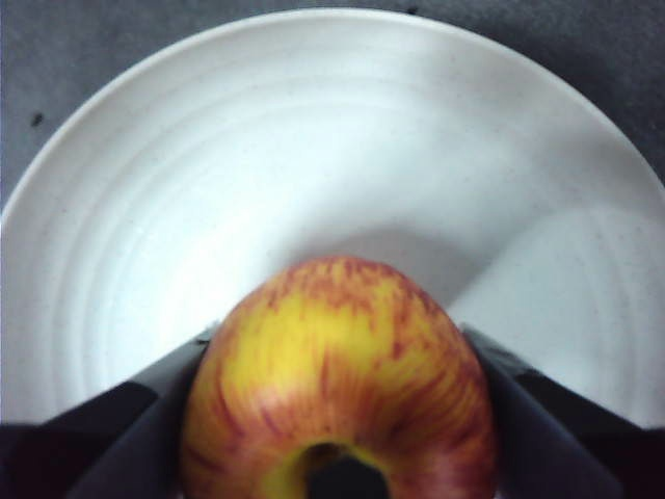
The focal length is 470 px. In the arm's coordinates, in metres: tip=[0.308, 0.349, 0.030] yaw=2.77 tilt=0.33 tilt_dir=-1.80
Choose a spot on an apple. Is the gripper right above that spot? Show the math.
Apple: pixel (338, 417)
Going straight down, the gripper lands at: (340, 338)
Gap right in the picture ≈ 0.002 m
Gap up in the picture ≈ 0.000 m
Picture right, in the arm's axes = (cos(yaw), sin(yaw)) = (cos(2.77), sin(2.77)) = (-0.932, 0.363)
Picture up, in the arm's axes = (-sin(yaw), cos(yaw)) = (-0.363, -0.932)
Move = gap right * picture right + gap up * picture up = 0.002 * (-0.932, 0.363) + 0.000 * (-0.363, -0.932) = (-0.002, 0.001) m
Goal = tip + move = (0.308, 0.349) + (-0.002, 0.001) = (0.306, 0.350) m
Distance to move = sqrt((-0.002)^2 + 0.001^2) = 0.002 m
Lined up (within 0.02 m)? 0.002 < 0.02, so yes
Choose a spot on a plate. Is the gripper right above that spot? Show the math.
Plate: pixel (209, 156)
Going straight down, the gripper lands at: (340, 338)
Gap right in the picture ≈ -0.038 m
Gap up in the picture ≈ 0.051 m
Picture right, in the arm's axes = (cos(yaw), sin(yaw)) = (cos(2.77), sin(2.77)) = (-0.932, 0.363)
Picture up, in the arm's axes = (-sin(yaw), cos(yaw)) = (-0.363, -0.932)
Move = gap right * picture right + gap up * picture up = -0.038 * (-0.932, 0.363) + 0.051 * (-0.363, -0.932) = (0.017, -0.061) m
Goal = tip + move = (0.308, 0.349) + (0.017, -0.061) = (0.325, 0.288) m
Distance to move = sqrt(0.017^2 + (-0.061)^2) = 0.063 m
Lined up (within 0.02 m)? 0.063 >= 0.02, so no
